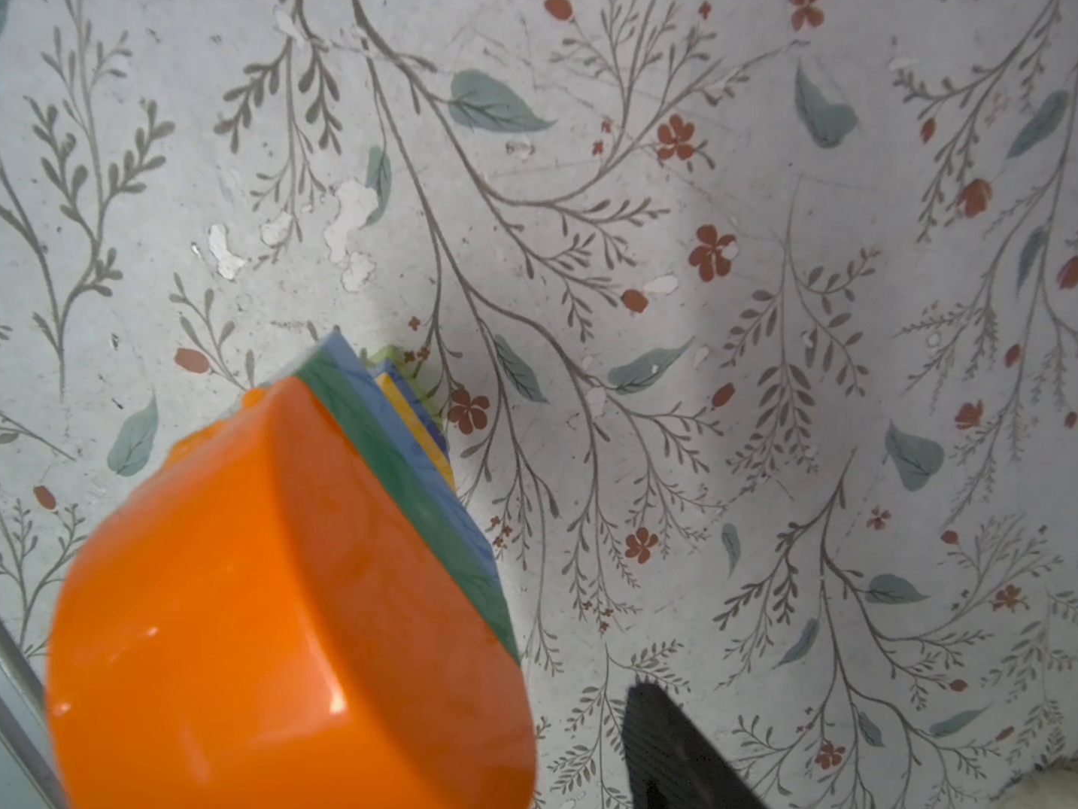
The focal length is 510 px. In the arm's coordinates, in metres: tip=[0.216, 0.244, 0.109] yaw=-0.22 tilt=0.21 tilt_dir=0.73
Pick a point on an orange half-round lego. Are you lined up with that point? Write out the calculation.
Orange half-round lego: pixel (290, 704)
Where the gripper would land: (439, 492)
Gap right in the image ≈ -0.023 m
Gap up in the image ≈ 0.038 m, after correcting for the viewing angle (in raw pixels, the point is below the landing spot)
Image right, in the arm's axes = (cos(yaw), sin(yaw)) = (cos(-0.22), sin(-0.22)) = (0.976, -0.218)
Image up, in the arm's axes = (-sin(yaw), cos(yaw)) = (0.218, 0.976)
Move = gap right × image right + gap up × image up = -0.023 × (0.976, -0.218) + 0.038 × (0.218, 0.976) = (-0.014, 0.042) m
Goal = tip + move = (0.216, 0.244) + (-0.014, 0.042) = (0.202, 0.286) m
Length of the move = √((-0.014)² + 0.042²) = 0.044 m
Lined up (within 0.02 m)? 0.044 ≥ 0.02, so no
